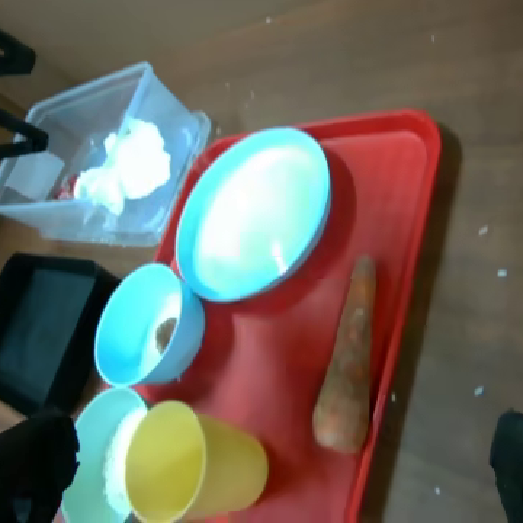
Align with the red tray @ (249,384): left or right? Should be left.
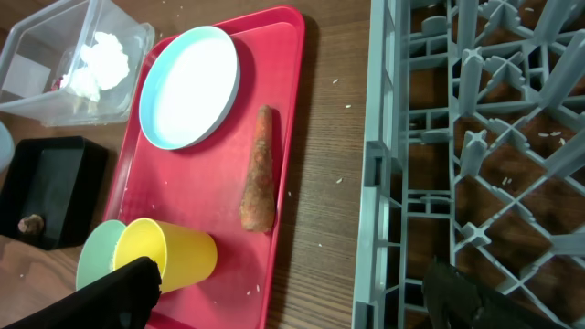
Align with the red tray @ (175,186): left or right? Should be left.
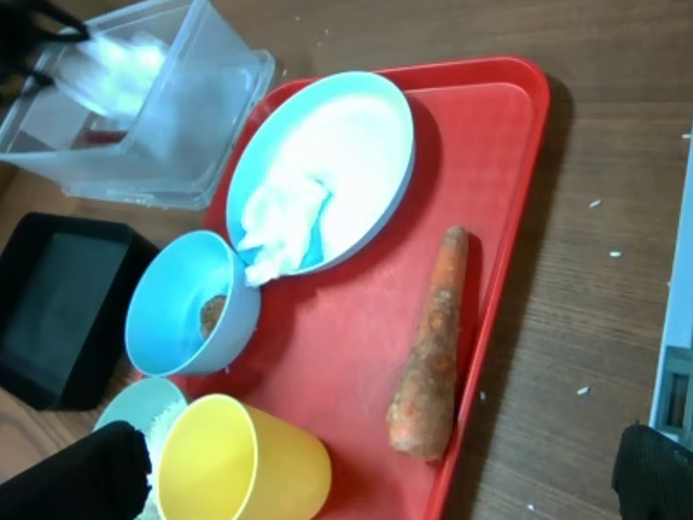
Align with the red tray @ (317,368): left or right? Should be left.
